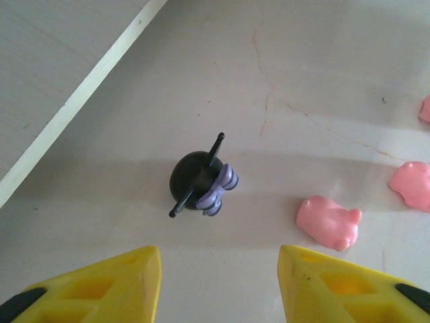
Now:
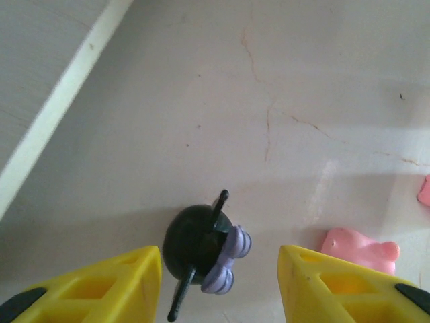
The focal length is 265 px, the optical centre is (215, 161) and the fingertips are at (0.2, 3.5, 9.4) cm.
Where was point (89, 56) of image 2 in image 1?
[137, 28]
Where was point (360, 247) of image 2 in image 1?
[328, 209]
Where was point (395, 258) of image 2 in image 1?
[357, 221]
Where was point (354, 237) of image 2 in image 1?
[326, 201]
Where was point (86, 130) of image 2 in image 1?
[122, 93]
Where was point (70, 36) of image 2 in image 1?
[127, 11]
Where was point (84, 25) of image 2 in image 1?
[137, 5]
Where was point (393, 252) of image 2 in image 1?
[356, 216]
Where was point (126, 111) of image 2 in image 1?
[155, 82]
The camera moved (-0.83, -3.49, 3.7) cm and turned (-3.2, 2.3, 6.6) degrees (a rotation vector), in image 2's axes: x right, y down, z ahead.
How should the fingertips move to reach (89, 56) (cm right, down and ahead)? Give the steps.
Same point in image 1: (137, 28)
Lens distortion: small
With the camera's turn undone = (137, 28) rotated by (3.2, -2.3, -6.6) degrees = (106, 18)
Parallax in y = 18 − 56 = -38 px
Pixels from centre = 18 − 161 = -143 px
Depth = (focal length × move down − pixels from centre × move ahead) / parallax = (265 × (-3.49) − (-143) × 3.7) / (-38) = (-924.85 − (-529.1)) / (-38) = -395.75 / (-38) = 10.4 cm
Right of the camera = (x − centre x) × depth / focal length = (89 − 215) × 10.4 / 265 = -4.9 cm
Down from the camera = (y − centre y) × depth / focal length = (56 − 161) × 10.4 / 265 = -4.1 cm
From the fingertips = (right, down, depth) − fingertips = (-4.9, -4.1, 10.4) − (0.2, 3.5, 9.4) = (-5.1, -7.6, 1.0) cm
Between the fingers? no
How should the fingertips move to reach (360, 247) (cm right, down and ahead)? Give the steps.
Same point in image 1: (328, 209)
Lens distortion: small
With the camera's turn undone = (328, 209) rotated by (3.2, -2.3, -6.6) degrees = (319, 181)
Parallax in y = 181 − 247 = -66 px
Pixels from centre = 181 − 161 = 20 px
Depth = (focal length × move down − pixels from centre × move ahead) / parallax = (265 × (-3.49) − 20 × 3.7) / (-66) = (-924.85 − 74) / (-66) = -998.85 / (-66) = 15.1 cm
Right of the camera ≈ 8.4 cm
Down from the camera ≈ 5.0 cm
From the fingertips = (right, down, depth) − fingertips = (8.4, 5.0, 15.1) − (0.2, 3.5, 9.4) = (8.2, 1.5, 5.7) cm
Between the fingers? no
